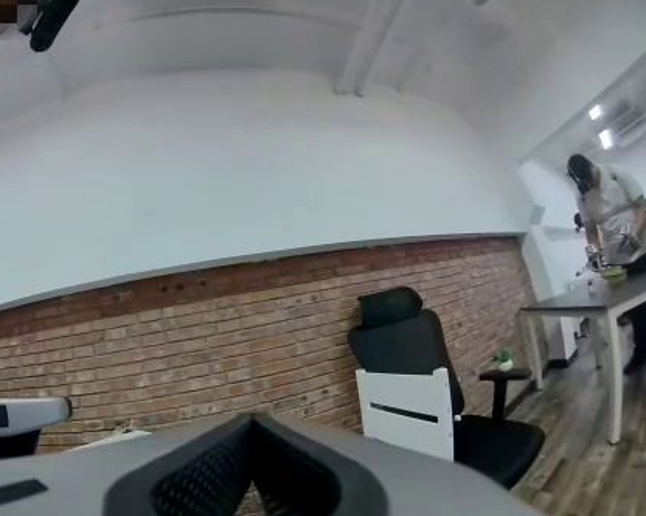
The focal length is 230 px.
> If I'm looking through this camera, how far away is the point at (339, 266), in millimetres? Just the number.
1300
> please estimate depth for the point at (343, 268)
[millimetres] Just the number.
1308
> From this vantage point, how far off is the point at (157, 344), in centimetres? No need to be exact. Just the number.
80
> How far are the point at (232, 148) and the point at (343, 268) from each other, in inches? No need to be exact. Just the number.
35
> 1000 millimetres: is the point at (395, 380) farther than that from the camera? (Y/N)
N
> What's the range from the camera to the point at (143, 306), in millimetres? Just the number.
837
